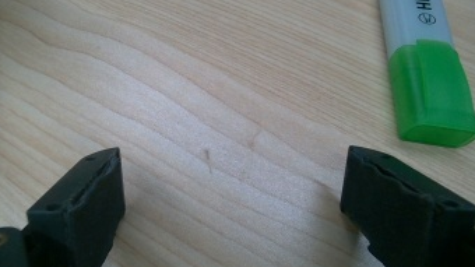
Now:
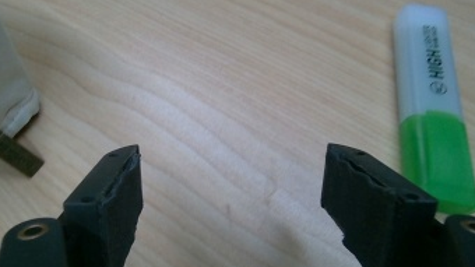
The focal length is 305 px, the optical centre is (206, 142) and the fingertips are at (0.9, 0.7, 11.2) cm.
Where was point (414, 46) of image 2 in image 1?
out of view
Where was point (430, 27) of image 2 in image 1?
out of view
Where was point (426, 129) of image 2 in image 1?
[418, 58]
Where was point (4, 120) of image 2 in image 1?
out of view
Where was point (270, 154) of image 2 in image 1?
[251, 96]
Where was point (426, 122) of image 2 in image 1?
[418, 52]
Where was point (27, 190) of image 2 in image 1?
out of view
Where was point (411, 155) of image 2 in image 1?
[404, 86]
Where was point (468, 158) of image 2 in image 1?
[466, 85]
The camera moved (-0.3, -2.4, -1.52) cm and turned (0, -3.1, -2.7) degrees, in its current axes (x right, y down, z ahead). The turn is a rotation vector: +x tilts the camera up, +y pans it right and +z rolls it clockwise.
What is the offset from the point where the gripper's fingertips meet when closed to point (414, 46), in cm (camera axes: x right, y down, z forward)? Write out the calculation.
Match in image 1: out of view, so can't triangulate
Depth ~ 15.6 cm
Right of the camera ~ 10.8 cm
Down from the camera ~ -4.9 cm
Offset = (right, down, depth) - fingertips = (10.8, -4.9, 15.6) - (0.9, 0.7, 11.2) = (9.9, -5.6, 4.4) cm
Between the fingers? no
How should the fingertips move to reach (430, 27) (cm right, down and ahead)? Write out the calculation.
Match in image 1: out of view, so can't triangulate
Depth ~ 16.1 cm
Right of the camera ~ 12.0 cm
Down from the camera ~ -6.1 cm
Offset = (right, down, depth) - fingertips = (12.0, -6.1, 16.1) - (0.9, 0.7, 11.2) = (11.1, -6.8, 4.9) cm
Between the fingers? no
